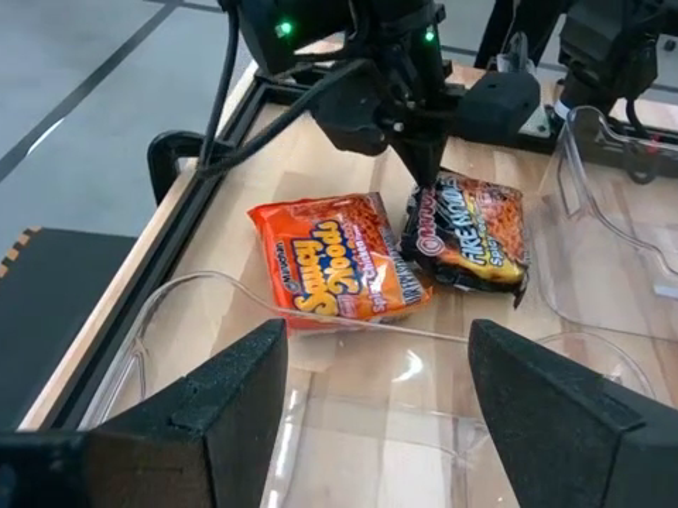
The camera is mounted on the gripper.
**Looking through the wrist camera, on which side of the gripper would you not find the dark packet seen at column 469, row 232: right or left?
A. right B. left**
B

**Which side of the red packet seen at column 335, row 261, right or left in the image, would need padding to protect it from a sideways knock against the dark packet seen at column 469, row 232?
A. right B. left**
A

